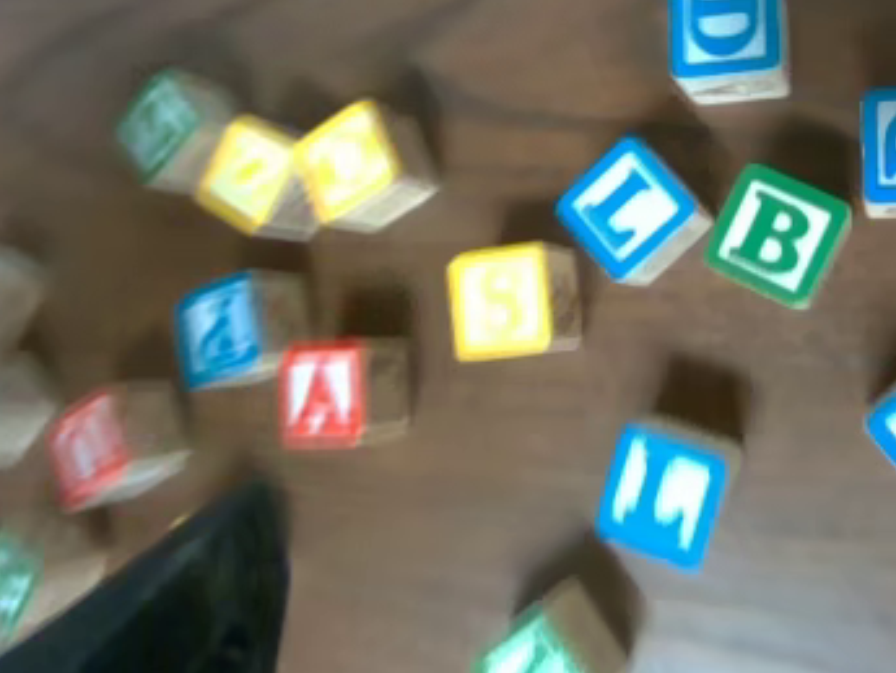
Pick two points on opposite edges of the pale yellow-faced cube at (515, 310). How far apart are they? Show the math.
Actual size ≈ 3.2 cm
Edges: (508, 245), (520, 353)
Apparent size = sqrt((520 - 508)^2 + (353 - 245)^2) = 109 px
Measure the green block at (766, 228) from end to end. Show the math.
Actual size ≈ 3.1 cm
Edges: (726, 208), (833, 262)
Apparent size = sqrt((833 - 726)^2 + (262 - 208)^2) = 120 px
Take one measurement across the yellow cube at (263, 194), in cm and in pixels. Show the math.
Actual size ≈ 3.6 cm
Edges: (245, 232), (292, 134)
Apparent size = sqrt((292 - 245)^2 + (232 - 134)^2) = 109 px
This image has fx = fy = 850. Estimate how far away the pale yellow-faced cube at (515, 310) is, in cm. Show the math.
Depth = focal length * actual size / apparent size = 850 * 3.2 / 109 = 25.0 cm
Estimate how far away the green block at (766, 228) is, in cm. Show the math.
Depth = focal length * actual size / apparent size = 850 * 3.1 / 120 = 22.0 cm
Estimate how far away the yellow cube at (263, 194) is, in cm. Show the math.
Depth = focal length * actual size / apparent size = 850 * 3.6 / 109 = 28.1 cm
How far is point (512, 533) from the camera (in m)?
0.27
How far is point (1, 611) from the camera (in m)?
0.30
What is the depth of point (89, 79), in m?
0.35
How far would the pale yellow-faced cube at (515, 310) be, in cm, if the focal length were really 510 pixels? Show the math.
Depth = focal length * actual size / apparent size = 510 * 3.2 / 109 = 15.0 cm
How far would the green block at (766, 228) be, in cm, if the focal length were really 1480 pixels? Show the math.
Depth = focal length * actual size / apparent size = 1480 * 3.1 / 120 = 38.2 cm
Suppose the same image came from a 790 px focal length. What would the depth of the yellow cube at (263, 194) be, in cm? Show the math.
Depth = focal length * actual size / apparent size = 790 * 3.6 / 109 = 26.1 cm
